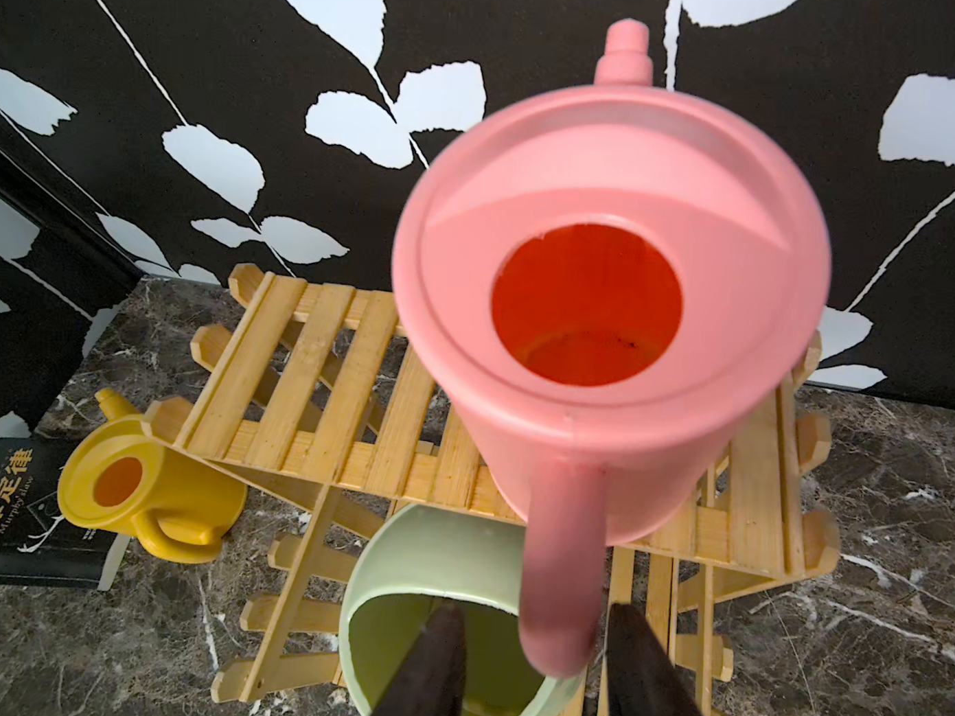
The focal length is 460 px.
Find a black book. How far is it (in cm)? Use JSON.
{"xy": [10, 540], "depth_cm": 49.1}
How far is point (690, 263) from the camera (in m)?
0.092
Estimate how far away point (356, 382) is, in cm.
22.9
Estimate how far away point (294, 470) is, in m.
0.216
